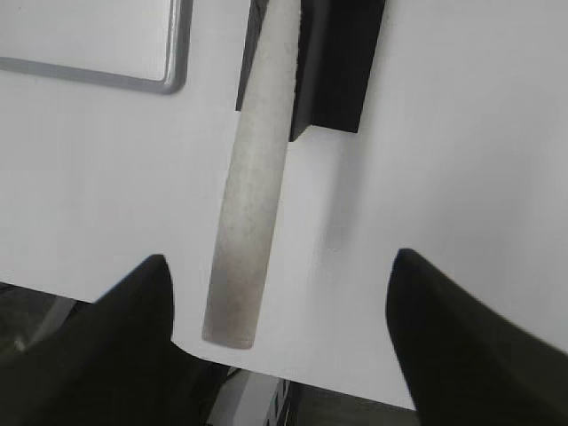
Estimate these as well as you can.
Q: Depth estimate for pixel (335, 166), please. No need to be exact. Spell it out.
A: Twenty-eight centimetres.
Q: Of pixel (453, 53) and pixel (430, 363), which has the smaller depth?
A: Pixel (430, 363).
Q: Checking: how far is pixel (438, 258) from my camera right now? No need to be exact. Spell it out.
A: Twenty-eight centimetres.
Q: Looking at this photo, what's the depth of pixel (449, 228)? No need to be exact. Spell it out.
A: Twenty-eight centimetres.
